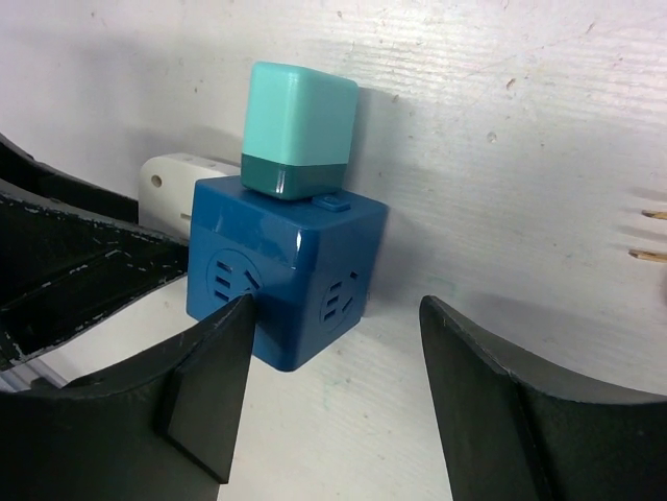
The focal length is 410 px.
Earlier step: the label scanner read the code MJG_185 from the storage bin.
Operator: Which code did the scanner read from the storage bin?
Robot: The scanner read the code MJG_185.
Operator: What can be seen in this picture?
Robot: Black gripper fingers reach over a scuffed pale surface where a blue cube with socket slots sits against a two-tone teal block, with a white piece behind it.
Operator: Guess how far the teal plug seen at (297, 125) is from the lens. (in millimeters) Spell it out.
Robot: one hundred thirty-six millimetres
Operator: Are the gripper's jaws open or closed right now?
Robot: Open
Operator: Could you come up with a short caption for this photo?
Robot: Blue socket cube on a pale surface
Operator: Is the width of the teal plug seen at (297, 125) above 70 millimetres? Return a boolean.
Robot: false
